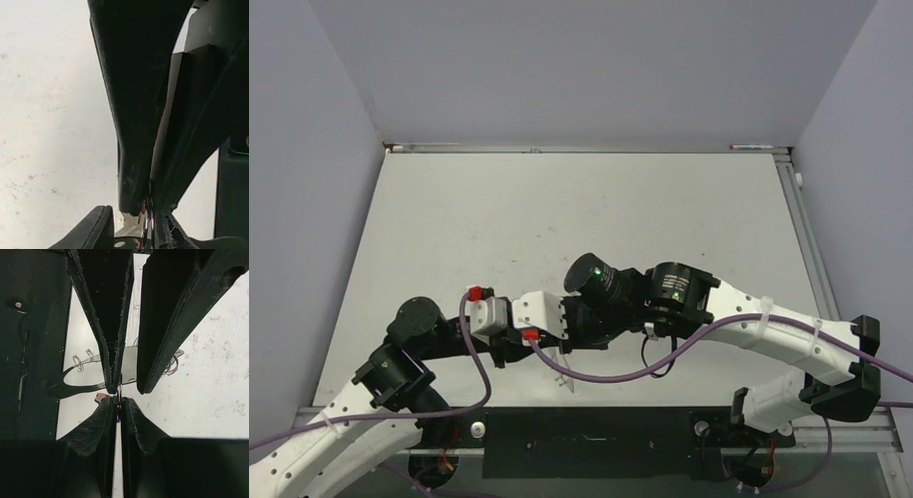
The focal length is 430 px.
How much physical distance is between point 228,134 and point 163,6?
53 mm

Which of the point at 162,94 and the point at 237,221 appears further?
the point at 237,221

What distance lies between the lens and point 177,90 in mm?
133

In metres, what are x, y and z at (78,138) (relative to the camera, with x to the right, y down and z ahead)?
(-0.056, 0.018, 0.523)

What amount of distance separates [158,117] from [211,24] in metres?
0.029

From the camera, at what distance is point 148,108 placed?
0.376ft

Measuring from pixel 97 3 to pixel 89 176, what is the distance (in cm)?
40.9

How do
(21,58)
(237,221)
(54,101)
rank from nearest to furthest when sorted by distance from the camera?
1. (237,221)
2. (54,101)
3. (21,58)

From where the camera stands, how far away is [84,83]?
1.960ft

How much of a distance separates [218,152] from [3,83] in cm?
31.0

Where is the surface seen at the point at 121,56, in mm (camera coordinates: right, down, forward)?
(0, -15, 99)

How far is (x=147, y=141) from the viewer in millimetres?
125

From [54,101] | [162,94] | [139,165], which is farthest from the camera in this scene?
[54,101]

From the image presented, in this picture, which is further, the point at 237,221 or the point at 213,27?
the point at 237,221

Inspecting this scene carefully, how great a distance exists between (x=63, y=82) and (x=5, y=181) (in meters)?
0.176

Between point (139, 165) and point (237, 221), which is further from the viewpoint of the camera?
point (237, 221)

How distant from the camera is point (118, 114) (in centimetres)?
11.8

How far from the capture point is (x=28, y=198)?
1.522 feet

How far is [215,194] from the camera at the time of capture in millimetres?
458

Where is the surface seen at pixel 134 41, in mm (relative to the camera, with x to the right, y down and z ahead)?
(2, -18, 93)

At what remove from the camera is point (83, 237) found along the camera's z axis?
0.356 feet

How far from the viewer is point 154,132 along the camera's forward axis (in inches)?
4.91
